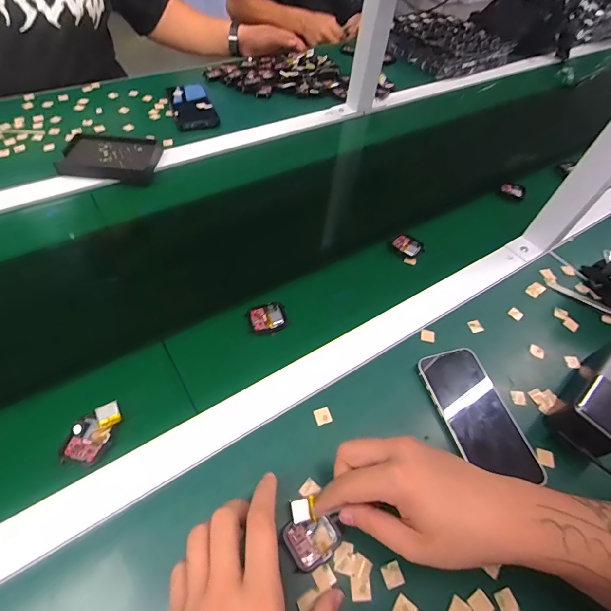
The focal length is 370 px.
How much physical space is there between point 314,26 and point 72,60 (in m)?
0.667

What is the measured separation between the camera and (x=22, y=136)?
0.601 m

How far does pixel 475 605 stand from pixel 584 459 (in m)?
0.171

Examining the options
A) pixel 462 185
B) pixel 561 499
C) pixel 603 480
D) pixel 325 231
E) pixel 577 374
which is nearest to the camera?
pixel 561 499

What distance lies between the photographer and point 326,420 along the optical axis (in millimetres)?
371

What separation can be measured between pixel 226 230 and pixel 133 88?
416 millimetres

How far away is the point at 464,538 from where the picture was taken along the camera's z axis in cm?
25.1

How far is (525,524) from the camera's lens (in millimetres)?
257

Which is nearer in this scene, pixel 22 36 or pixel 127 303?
pixel 22 36

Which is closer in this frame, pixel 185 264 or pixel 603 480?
pixel 603 480

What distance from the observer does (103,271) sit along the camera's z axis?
39.09 inches

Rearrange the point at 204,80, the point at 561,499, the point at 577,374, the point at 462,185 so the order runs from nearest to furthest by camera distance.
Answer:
1. the point at 561,499
2. the point at 577,374
3. the point at 462,185
4. the point at 204,80

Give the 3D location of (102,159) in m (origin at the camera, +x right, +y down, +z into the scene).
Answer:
(-0.316, -0.227, 0.554)

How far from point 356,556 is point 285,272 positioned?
83.6 centimetres

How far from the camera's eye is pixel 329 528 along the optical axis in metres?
0.318

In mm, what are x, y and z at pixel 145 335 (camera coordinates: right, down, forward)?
(-451, 81, 1023)

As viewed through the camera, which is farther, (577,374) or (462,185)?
(462,185)

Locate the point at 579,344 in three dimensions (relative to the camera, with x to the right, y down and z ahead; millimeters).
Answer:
(334, 47, 455)

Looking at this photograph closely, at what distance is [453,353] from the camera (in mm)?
421

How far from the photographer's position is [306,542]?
30.6 cm

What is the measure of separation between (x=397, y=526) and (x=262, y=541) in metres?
0.096

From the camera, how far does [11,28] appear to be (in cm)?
65.7

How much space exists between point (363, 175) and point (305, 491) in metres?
0.702
